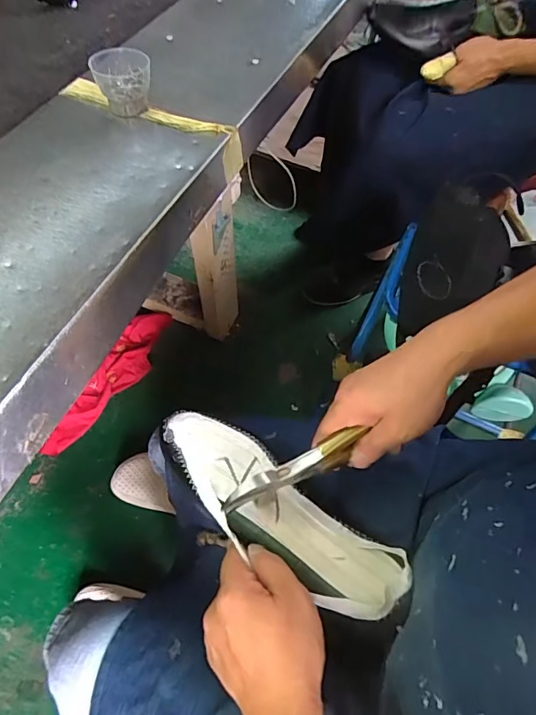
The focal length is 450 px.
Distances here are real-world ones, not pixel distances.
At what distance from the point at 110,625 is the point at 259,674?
0.195 meters

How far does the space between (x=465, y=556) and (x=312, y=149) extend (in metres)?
1.302

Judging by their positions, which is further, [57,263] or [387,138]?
[387,138]

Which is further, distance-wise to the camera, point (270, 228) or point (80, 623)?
point (270, 228)

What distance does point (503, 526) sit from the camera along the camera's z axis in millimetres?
302

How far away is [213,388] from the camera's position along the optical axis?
1162 mm

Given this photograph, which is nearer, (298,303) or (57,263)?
(57,263)

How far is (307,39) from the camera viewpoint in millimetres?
637

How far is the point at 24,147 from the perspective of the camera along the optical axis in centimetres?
48.2

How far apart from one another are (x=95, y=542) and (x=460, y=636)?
2.620 ft

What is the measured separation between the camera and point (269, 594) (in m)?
0.329

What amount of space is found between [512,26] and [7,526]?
4.455 ft

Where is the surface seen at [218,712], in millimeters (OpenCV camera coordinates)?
(-39, 284, 366)

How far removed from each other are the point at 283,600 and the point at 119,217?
366 mm

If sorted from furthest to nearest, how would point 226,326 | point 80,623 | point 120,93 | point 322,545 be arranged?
point 226,326 → point 120,93 → point 80,623 → point 322,545

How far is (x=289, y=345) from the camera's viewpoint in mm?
1225

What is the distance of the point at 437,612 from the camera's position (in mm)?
314

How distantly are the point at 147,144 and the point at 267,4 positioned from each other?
34.8 centimetres

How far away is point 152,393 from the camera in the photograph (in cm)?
111.2

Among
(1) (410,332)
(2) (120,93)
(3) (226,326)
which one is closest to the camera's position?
(2) (120,93)

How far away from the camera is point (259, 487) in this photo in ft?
1.195

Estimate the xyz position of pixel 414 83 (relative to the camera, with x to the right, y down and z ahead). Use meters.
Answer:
(0.266, -0.498, 0.806)

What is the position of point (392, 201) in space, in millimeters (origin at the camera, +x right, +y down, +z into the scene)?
(261, -328, 935)
